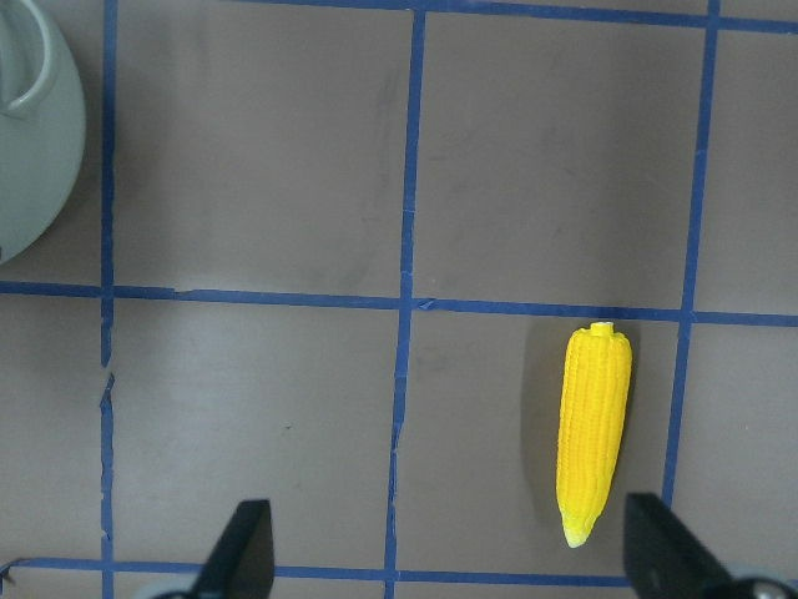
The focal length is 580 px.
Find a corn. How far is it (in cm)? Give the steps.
Pixel: (596, 374)
Opposite edges: (579, 545), (602, 322)
Span in pixels = √((602 − 579)² + (545 − 322)²) = 224 px
Actual span ≈ 18.7 cm
Depth = focal length × actual span ÷ span in pixels = 580 × 18.7 ÷ 224 = 48.4 cm
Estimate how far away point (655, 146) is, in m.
0.469
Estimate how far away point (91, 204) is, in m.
0.464
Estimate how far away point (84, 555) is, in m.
0.498
